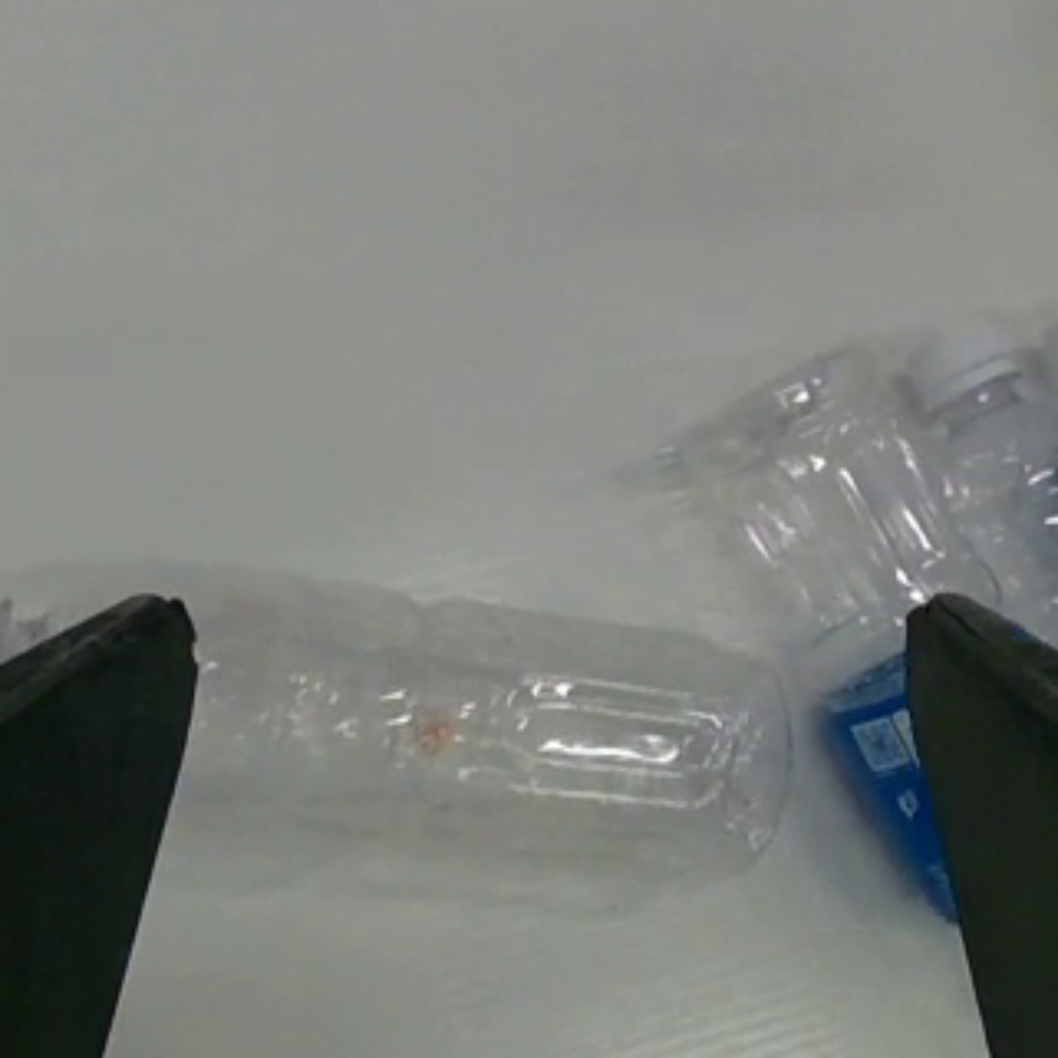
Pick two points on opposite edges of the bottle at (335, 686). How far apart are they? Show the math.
True size ≈ 6.8 cm
Edges: (312, 849), (349, 588)
Size in the image = sqrt((349 - 312)^2 + (849 - 588)^2) = 264 px
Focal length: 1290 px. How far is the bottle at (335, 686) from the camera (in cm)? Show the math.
Depth = focal length * true size / size in the image = 1290 * 6.8 / 264 = 33.2 cm
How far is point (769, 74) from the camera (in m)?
0.46
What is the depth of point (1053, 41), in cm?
53.3
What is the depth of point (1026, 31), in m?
0.53
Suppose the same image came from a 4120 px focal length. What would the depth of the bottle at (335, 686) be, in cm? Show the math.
Depth = focal length * true size / size in the image = 4120 * 6.8 / 264 = 106.1 cm
